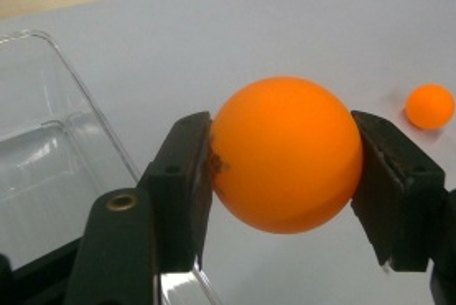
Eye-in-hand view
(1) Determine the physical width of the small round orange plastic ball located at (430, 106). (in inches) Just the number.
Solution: 1.6
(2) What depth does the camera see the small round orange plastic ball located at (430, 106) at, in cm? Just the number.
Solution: 30.5
